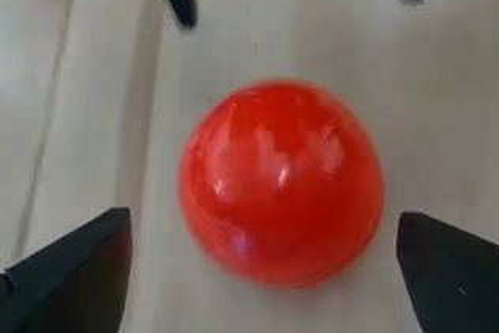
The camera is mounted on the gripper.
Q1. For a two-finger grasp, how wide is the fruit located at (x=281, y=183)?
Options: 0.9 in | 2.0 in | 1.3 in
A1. 2.0 in

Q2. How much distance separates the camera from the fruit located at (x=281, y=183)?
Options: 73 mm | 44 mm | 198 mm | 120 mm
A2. 120 mm

